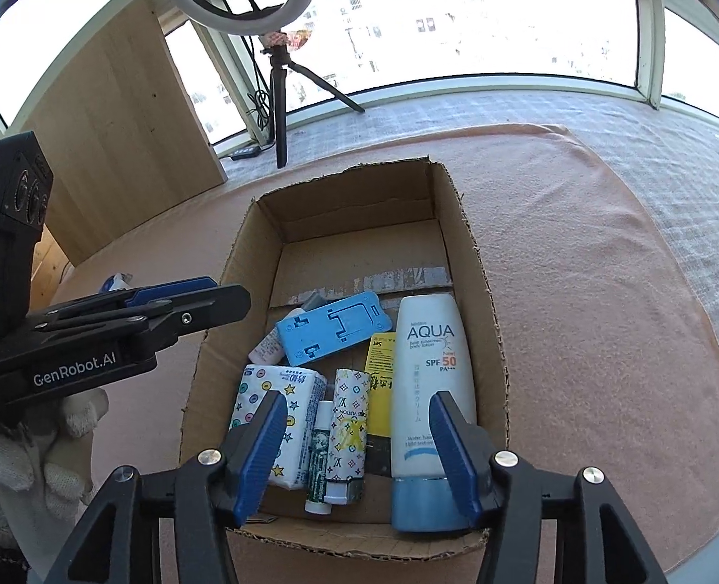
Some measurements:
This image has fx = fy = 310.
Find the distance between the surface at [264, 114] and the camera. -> 46.1 cm
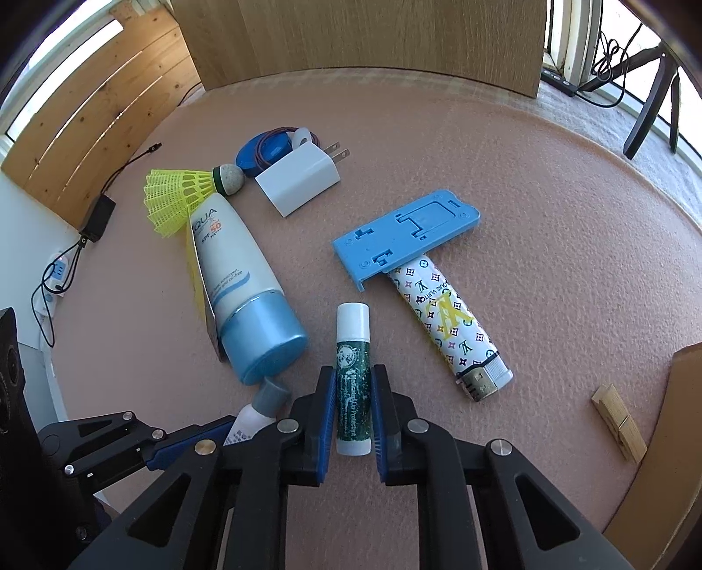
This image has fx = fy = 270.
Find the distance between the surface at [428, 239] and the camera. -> 12.7 cm
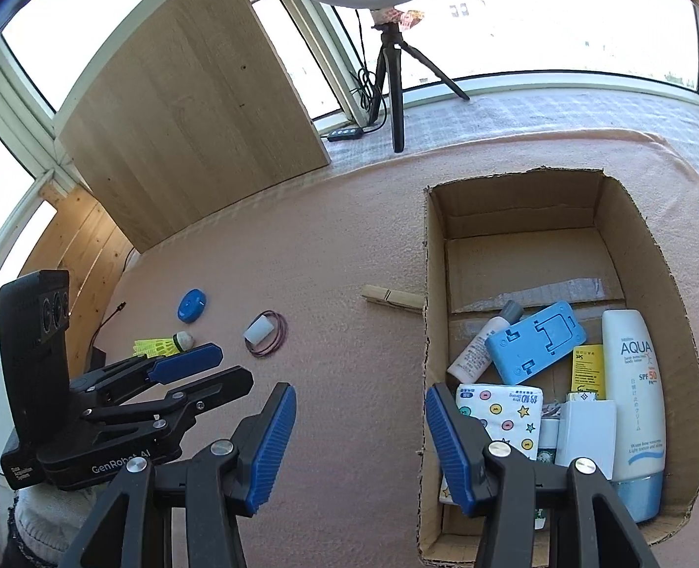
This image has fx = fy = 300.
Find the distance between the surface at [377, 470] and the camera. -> 18.5 cm
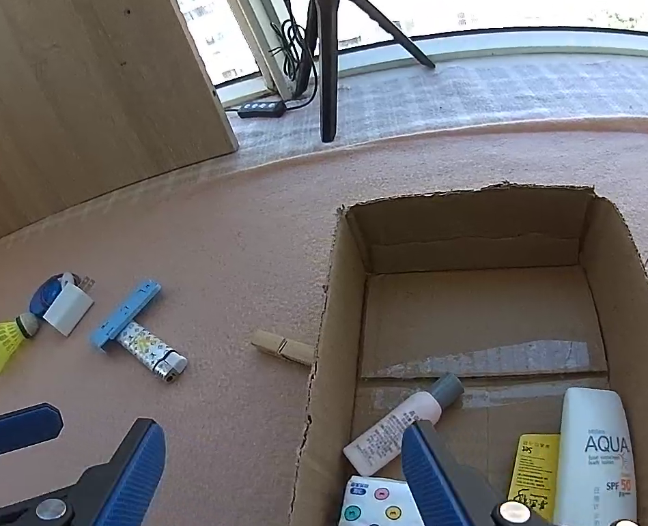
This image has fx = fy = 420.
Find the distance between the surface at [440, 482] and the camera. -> 8.2 cm
